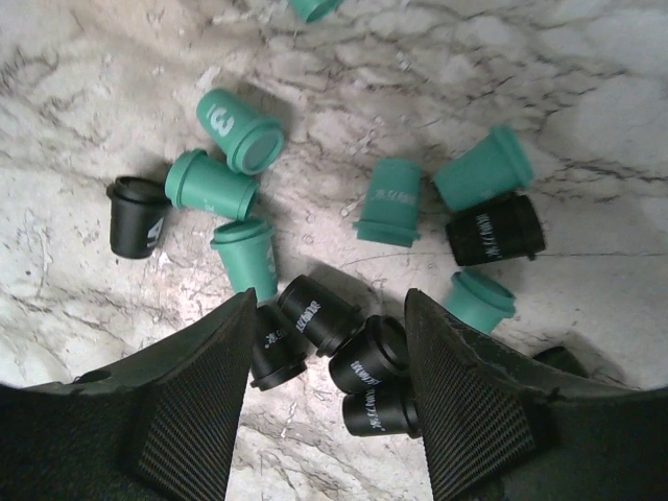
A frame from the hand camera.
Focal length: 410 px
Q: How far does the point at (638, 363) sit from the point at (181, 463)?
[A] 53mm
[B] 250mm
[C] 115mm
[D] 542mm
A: B
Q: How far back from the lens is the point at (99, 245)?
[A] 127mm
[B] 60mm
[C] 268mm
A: C
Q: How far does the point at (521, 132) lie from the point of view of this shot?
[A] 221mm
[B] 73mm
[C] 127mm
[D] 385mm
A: A
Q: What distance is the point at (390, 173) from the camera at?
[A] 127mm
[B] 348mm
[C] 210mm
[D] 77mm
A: C
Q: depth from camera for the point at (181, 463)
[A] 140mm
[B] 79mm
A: B
